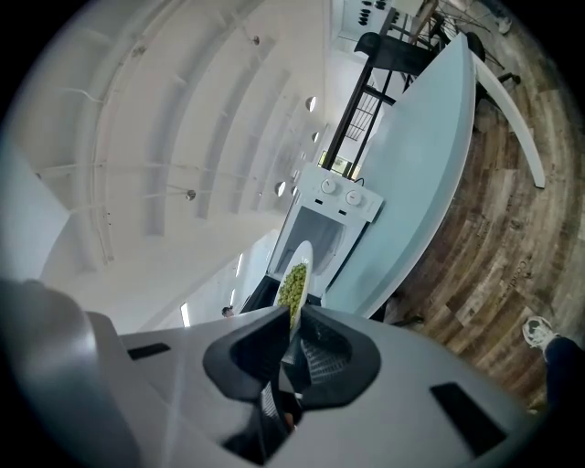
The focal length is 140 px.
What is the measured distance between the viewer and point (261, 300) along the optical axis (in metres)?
0.402

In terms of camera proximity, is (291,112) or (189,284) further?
(291,112)

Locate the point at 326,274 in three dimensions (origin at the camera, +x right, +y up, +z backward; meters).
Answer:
(0.120, -0.143, -0.492)

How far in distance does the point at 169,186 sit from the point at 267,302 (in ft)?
9.945

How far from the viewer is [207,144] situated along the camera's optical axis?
2.461 metres

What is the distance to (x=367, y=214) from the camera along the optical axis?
0.372 meters

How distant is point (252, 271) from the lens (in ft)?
18.287

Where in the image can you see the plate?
[302,258]

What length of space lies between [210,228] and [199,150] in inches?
76.38

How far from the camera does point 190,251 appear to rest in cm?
243.1

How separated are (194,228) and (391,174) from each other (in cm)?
396.1

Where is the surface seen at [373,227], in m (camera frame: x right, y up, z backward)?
(0.240, 0.027, -0.386)

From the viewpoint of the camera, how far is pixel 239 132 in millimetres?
3037

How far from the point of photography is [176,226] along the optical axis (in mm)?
2555

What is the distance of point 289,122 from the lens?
422.2 centimetres

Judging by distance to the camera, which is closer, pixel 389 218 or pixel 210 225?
pixel 389 218

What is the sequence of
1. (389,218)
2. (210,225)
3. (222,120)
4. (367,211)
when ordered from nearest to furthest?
(389,218) < (367,211) < (222,120) < (210,225)

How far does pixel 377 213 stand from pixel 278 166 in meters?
5.344
